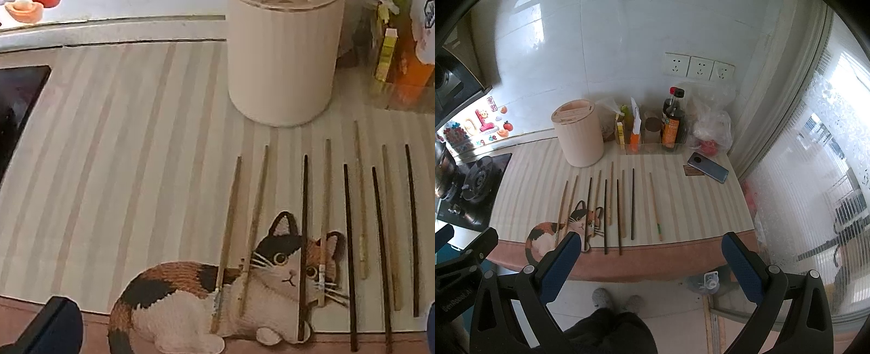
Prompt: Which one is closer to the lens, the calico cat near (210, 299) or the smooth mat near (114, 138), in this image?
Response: In the comparison between the calico cat near (210, 299) and the smooth mat near (114, 138), the closer to the camera is the calico cat.

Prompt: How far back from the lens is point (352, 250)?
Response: Point (352, 250) sits 38.7 centimeters from the camera.

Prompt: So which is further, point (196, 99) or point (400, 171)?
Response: Comparing point (400, 171) and point (196, 99), the more distant object is point (196, 99).

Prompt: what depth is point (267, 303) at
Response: The picture puts point (267, 303) at a depth of 36.8 centimeters.

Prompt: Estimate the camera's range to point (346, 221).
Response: The camera sees point (346, 221) at a depth of 40.5 centimeters.

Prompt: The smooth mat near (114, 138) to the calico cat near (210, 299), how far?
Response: The segment joining the smooth mat near (114, 138) and the calico cat near (210, 299) has a length of 22.1 centimeters.

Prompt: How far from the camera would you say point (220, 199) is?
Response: Point (220, 199) lies at roughly 42.9 centimeters from the camera.

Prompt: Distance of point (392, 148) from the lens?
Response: The picture puts point (392, 148) at a depth of 44.7 centimeters.

